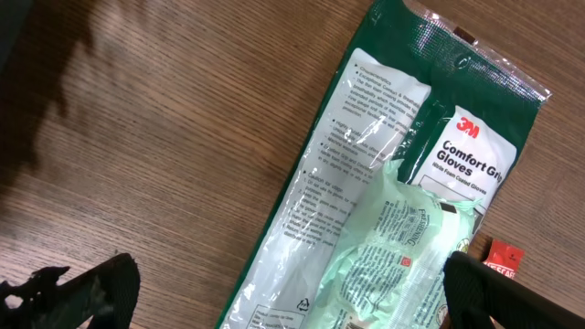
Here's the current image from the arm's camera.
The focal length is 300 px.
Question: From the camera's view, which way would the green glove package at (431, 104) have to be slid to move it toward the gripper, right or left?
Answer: left

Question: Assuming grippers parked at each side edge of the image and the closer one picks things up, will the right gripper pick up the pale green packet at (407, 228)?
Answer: yes

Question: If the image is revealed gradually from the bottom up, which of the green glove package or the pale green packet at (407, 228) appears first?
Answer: the pale green packet

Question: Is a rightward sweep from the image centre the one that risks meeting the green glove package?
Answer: yes

